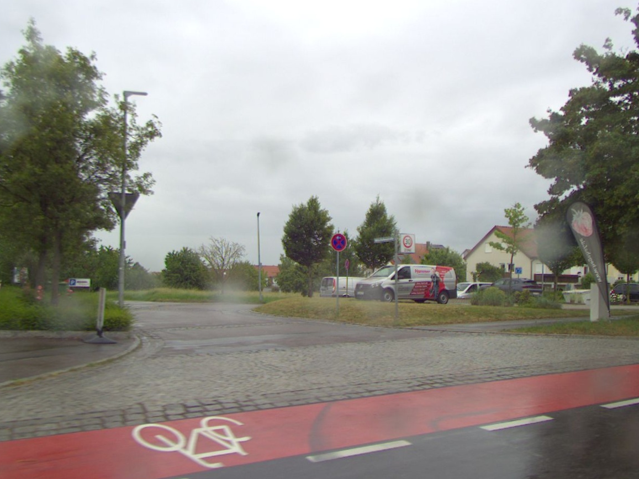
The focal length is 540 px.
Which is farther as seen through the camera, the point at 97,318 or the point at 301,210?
the point at 301,210

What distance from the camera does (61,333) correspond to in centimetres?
1172

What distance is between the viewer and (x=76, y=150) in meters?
12.5

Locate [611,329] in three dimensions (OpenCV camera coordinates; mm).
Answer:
(7233, 2163, 13863)

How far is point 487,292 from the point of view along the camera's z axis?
22.9 meters

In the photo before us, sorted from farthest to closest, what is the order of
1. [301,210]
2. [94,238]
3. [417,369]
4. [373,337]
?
[301,210], [94,238], [373,337], [417,369]

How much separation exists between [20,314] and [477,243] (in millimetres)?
70506

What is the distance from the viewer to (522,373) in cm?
784

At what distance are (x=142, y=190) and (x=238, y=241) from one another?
32964 mm

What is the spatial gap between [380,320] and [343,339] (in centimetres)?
462

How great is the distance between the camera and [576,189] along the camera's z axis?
1633 cm

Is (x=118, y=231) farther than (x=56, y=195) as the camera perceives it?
Yes

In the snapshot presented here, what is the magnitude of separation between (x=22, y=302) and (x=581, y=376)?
13.1 m

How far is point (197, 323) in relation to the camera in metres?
15.8

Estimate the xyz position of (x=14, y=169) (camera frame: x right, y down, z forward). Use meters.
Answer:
(-6.47, -1.44, 11.26)

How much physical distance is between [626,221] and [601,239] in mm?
963

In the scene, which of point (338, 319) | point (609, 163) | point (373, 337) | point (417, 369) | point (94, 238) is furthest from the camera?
point (94, 238)

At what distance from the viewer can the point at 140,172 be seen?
14.4m

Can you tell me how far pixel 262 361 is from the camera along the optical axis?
858 centimetres

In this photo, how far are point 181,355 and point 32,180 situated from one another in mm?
5585

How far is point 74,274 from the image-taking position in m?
35.6

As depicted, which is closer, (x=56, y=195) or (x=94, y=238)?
(x=56, y=195)

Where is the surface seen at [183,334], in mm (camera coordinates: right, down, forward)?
(-3329, 2226, 12964)
